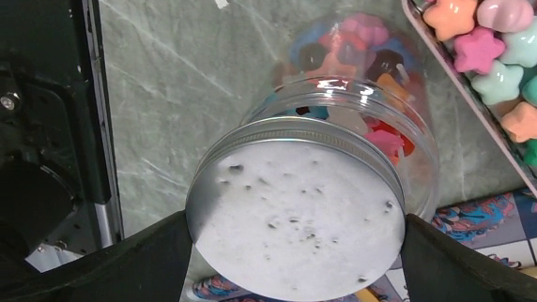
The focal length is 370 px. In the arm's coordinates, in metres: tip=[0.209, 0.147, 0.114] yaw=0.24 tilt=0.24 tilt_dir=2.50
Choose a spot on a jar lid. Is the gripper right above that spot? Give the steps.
Jar lid: pixel (295, 204)
Where the gripper would land: (294, 221)
Gap right in the picture ≈ 0.003 m
Gap up in the picture ≈ 0.019 m
Picture right, in the arm's axes = (cos(yaw), sin(yaw)) = (cos(0.24), sin(0.24)) = (0.971, 0.238)
Picture up, in the arm's axes = (-sin(yaw), cos(yaw)) = (-0.238, 0.971)
Move = gap right * picture right + gap up * picture up = 0.003 * (0.971, 0.238) + 0.019 * (-0.238, 0.971) = (-0.002, 0.019) m
New position = tip + move = (0.209, 0.147) + (-0.002, 0.019) = (0.207, 0.166) m
Distance to move = sqrt((-0.002)^2 + 0.019^2) = 0.019 m
Lined up (within 0.02 m)? 0.019 < 0.02, so yes
